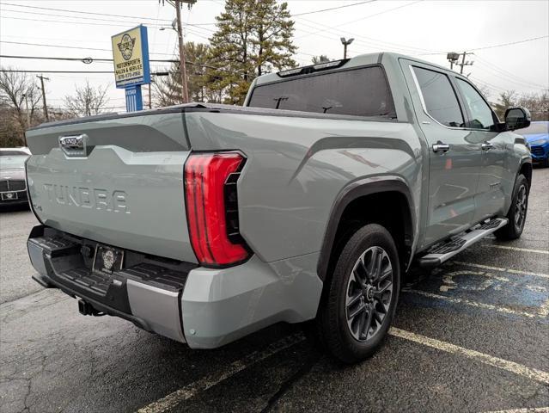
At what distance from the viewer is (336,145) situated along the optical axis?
6.92ft

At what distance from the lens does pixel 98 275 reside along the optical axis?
2.30 m

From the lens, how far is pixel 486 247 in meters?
5.14

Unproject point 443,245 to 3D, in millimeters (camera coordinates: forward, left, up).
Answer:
(3467, -1487, -343)

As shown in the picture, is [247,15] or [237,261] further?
[247,15]

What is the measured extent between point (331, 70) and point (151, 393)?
2767mm

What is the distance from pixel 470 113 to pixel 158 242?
133 inches

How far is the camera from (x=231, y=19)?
120 ft

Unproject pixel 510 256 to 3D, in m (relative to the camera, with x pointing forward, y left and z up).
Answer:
(4.67, -2.80, -0.59)

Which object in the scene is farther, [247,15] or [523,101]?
[523,101]

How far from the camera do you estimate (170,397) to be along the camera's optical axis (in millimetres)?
2258

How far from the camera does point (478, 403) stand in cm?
209

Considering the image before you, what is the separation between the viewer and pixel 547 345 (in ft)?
8.71

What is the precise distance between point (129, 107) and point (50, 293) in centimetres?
1514

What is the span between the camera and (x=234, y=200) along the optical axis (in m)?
1.63

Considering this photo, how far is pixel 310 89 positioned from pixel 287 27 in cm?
3723

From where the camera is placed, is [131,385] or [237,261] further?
[131,385]

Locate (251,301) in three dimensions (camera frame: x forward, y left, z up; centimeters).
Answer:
(172, 10, -41)

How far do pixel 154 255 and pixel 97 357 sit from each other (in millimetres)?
1279

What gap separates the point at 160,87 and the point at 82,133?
144ft

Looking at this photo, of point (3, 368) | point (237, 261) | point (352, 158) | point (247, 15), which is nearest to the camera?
point (237, 261)

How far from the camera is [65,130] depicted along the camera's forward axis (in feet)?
7.40

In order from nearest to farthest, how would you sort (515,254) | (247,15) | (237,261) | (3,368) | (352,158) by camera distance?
(237,261), (352,158), (3,368), (515,254), (247,15)
